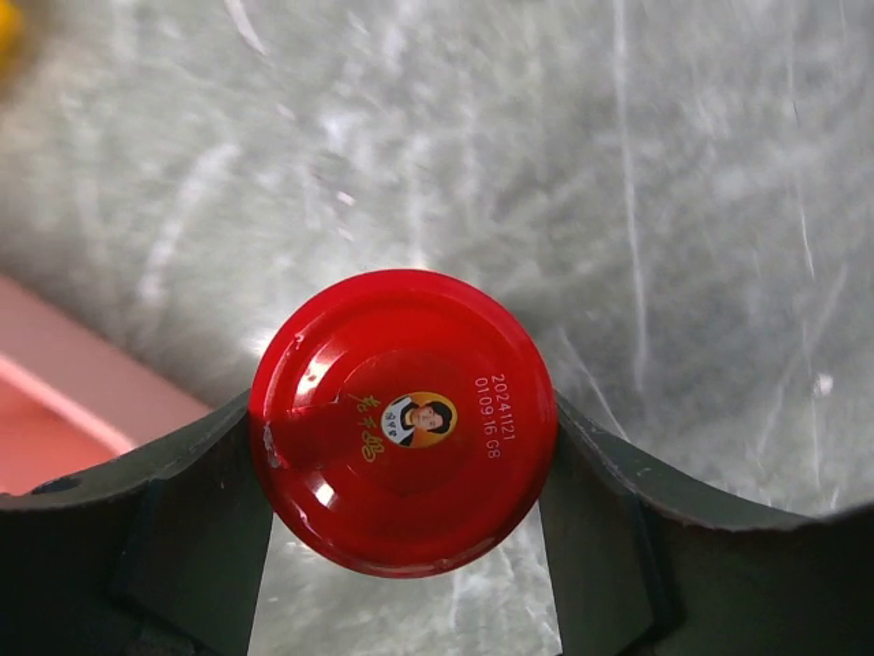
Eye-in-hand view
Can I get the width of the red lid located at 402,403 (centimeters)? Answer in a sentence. The red lid located at 402,403 has a width of 6.4cm.
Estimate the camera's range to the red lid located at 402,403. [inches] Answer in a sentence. In this image, the depth of the red lid located at 402,403 is roughly 4.2in.
